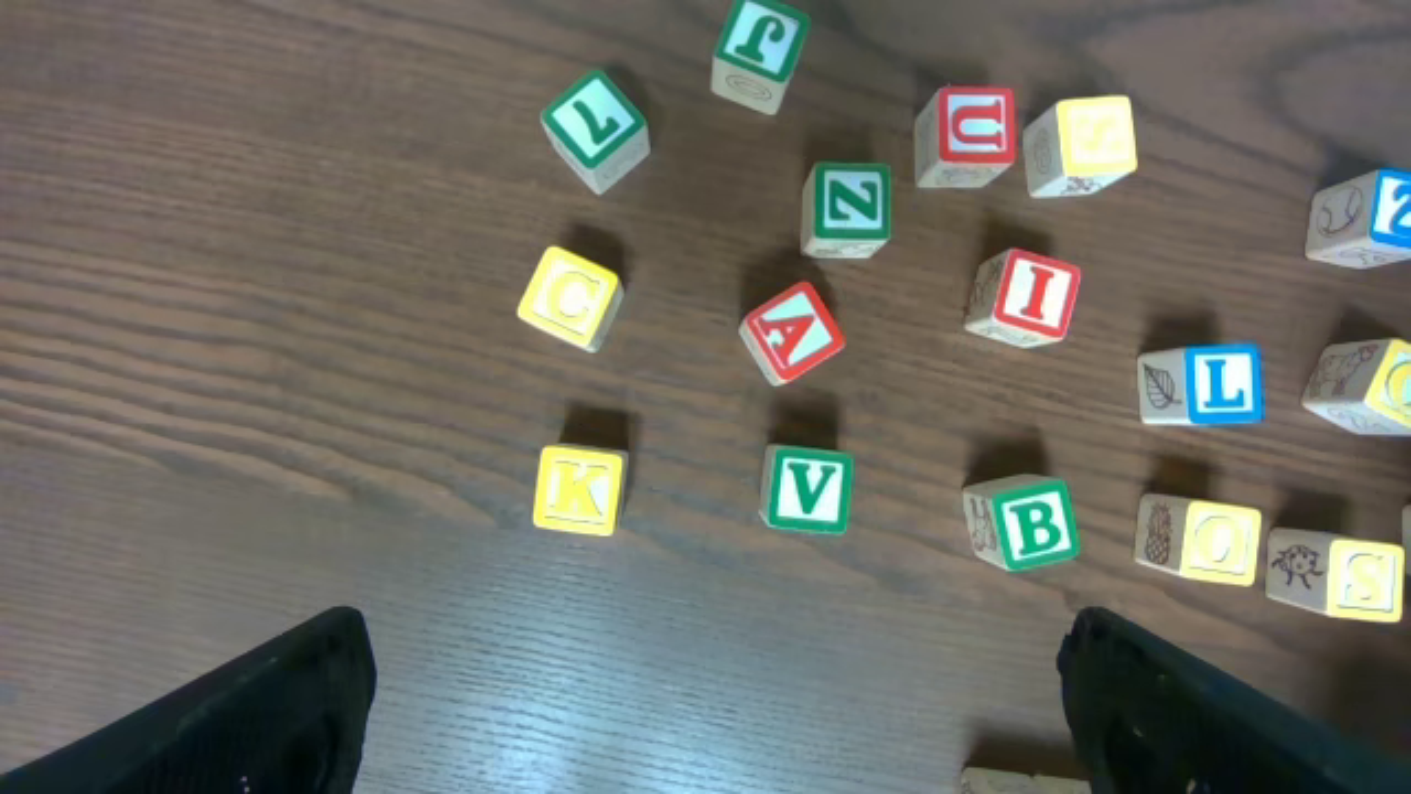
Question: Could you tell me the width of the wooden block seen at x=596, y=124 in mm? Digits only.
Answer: 37

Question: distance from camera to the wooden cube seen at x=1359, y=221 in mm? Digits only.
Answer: 286

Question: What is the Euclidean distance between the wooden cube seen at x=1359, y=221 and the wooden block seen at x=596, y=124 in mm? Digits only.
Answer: 307

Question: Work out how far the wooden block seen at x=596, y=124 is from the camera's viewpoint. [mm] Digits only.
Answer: 269

